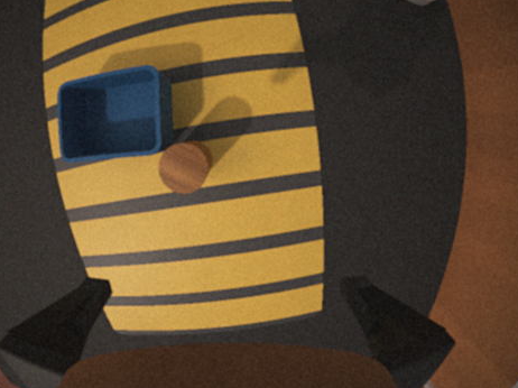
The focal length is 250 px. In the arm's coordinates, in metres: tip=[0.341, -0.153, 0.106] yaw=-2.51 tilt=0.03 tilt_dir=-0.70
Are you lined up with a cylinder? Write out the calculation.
Cylinder: at (185, 166)
Spot straight below the gripper: (226, 195)
Offset right in the image: about -0.027 m
Offset up in the image: about 0.034 m
Image right, in the arm's axes = (cos(yaw), sin(yaw)) = (cos(-2.51), sin(-2.51)) = (-0.807, -0.590)
Image up, in the arm's axes = (-sin(yaw), cos(yaw)) = (0.590, -0.807)
Move = offset right * image right + offset up * image up = -0.027 * (-0.807, -0.590) + 0.034 * (0.590, -0.807) = (0.042, -0.012) m
Target = tip + move = (0.341, -0.153) + (0.042, -0.012) = (0.383, -0.165) m
Length of the move = sqrt(0.042^2 + (-0.012)^2) = 0.044 m
Lined up (within 0.02 m)? 0.044 >= 0.02, so no
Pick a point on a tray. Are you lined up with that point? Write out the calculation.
Tray: at (116, 114)
Spot straight below the gripper: (226, 195)
Offset right in the image: about -0.101 m
Offset up in the image: about 0.076 m
Image right, in the arm's axes = (cos(yaw), sin(yaw)) = (cos(-2.51), sin(-2.51)) = (-0.807, -0.590)
Image up, in the arm's axes = (-sin(yaw), cos(yaw)) = (0.590, -0.807)
Move = offset right * image right + offset up * image up = -0.101 * (-0.807, -0.590) + 0.076 * (0.590, -0.807) = (0.126, -0.002) m
Target = tip + move = (0.341, -0.153) + (0.126, -0.002) = (0.467, -0.155) m
Length of the move = sqrt(0.126^2 + (-0.002)^2) = 0.126 m
Lined up (within 0.02 m)? 0.126 >= 0.02, so no
